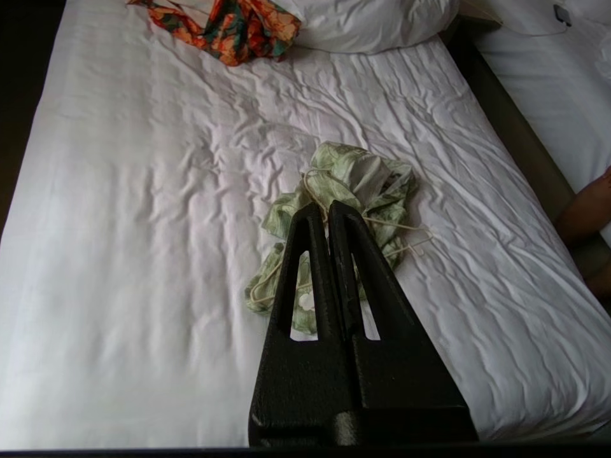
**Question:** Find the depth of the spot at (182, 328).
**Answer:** About 62.4 cm.

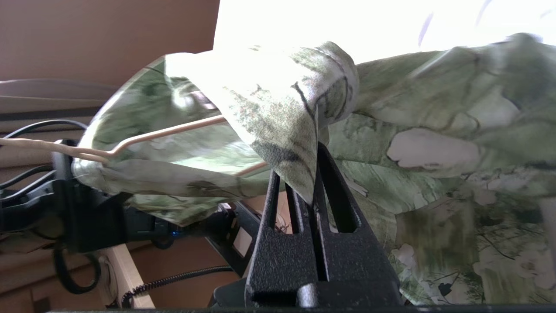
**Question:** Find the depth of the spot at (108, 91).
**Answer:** About 147.9 cm.

